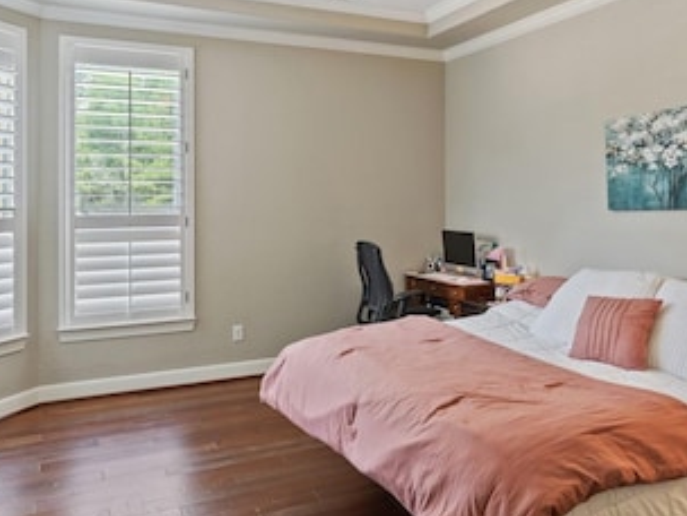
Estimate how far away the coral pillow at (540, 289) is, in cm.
428.1
